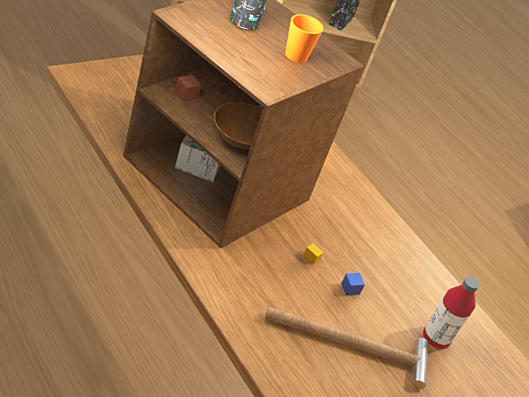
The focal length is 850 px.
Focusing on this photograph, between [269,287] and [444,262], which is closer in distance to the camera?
[269,287]

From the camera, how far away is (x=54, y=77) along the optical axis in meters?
2.08

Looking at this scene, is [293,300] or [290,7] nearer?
[293,300]

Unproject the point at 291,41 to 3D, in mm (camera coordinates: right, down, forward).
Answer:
(52, -306, 1661)

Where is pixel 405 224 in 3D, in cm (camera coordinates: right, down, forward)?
(33.5, 6.2, 202.1)

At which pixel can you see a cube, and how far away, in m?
(188, 88), 1.789 m

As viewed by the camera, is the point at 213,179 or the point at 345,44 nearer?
the point at 213,179

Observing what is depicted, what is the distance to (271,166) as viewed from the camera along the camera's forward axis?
1726 mm

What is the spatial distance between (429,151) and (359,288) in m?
1.95

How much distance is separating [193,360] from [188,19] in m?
1.19

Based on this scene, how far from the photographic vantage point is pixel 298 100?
5.335 ft

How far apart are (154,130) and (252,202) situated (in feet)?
1.08

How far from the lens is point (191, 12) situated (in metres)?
1.72

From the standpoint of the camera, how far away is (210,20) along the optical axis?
171.4 centimetres

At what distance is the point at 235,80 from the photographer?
5.205 ft

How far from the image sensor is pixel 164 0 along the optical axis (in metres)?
3.96

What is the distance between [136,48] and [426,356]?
231.3 centimetres

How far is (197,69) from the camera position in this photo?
1909 mm
